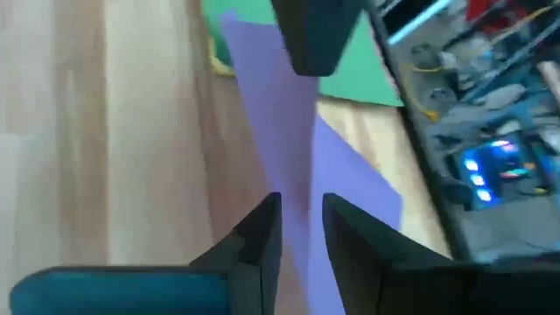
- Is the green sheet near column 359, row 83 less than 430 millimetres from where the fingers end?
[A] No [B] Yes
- B
